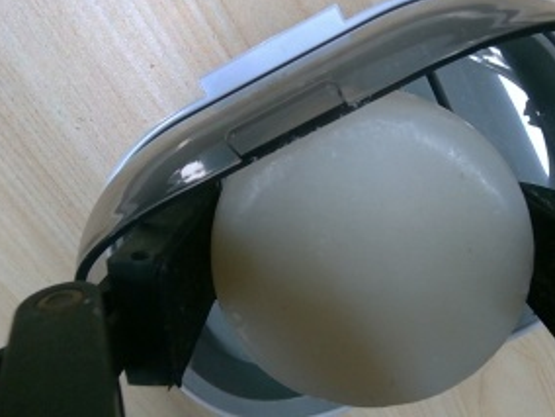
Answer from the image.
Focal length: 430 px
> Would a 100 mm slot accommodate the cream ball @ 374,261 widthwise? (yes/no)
Yes
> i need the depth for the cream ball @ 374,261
0.077 m
